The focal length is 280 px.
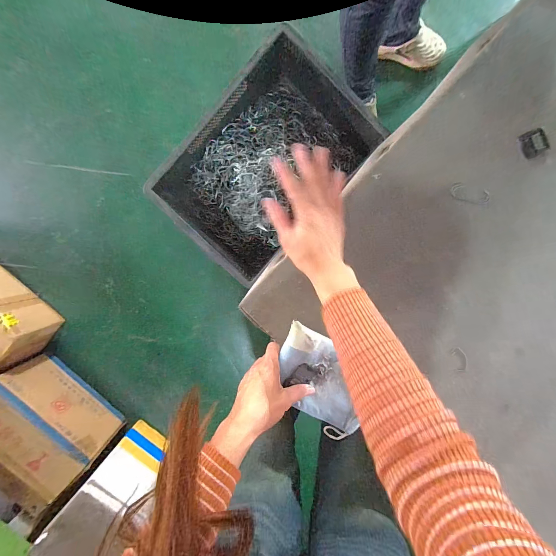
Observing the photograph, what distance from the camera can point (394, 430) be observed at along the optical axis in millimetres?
250

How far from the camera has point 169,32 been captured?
90.6 centimetres

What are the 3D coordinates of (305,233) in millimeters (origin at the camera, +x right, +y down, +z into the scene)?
(32, -52, 327)

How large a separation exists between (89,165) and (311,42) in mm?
921

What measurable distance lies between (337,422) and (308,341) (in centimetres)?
13.6

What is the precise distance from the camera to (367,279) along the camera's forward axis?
41.4 cm

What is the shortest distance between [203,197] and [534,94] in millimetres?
511

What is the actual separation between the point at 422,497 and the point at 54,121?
1.490 meters

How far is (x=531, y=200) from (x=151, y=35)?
3.866 ft

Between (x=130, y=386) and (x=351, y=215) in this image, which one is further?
(x=130, y=386)

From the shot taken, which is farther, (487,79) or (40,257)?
(40,257)

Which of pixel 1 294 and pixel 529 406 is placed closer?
pixel 529 406

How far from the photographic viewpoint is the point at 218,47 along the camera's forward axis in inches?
37.64

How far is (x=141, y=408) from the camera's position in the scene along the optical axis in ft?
3.575

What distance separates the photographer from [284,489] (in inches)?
18.88

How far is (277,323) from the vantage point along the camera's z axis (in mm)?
417

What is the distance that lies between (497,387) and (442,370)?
89mm

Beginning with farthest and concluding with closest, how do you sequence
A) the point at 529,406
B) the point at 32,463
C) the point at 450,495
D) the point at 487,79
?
the point at 32,463 > the point at 529,406 > the point at 487,79 > the point at 450,495

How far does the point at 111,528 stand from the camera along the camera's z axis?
0.880 m

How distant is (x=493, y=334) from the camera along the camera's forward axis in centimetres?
41.1

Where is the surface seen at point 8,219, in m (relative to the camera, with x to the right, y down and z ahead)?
(-1.052, -0.227, 1.090)

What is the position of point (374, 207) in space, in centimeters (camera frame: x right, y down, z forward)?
(13.9, -10.1, 39.9)

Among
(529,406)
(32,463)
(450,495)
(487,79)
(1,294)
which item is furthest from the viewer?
(1,294)
